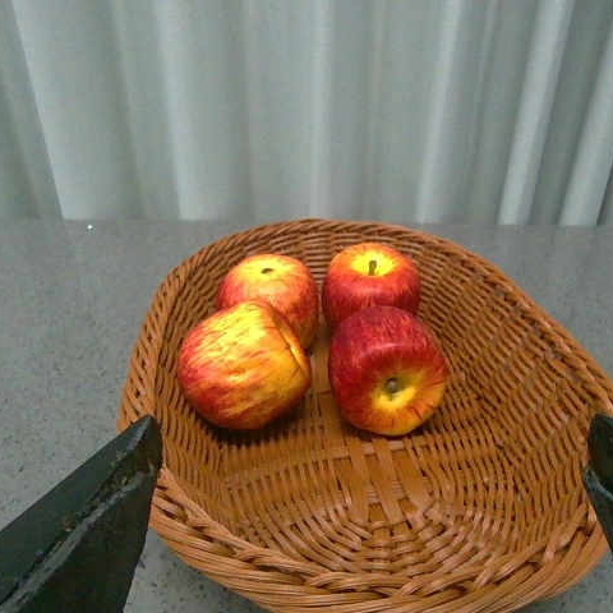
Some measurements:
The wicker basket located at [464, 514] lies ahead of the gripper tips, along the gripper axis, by 3.4 in.
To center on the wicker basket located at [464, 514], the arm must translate right.
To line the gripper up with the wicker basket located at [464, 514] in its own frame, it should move 2.4 in to the right and 5.4 in down.
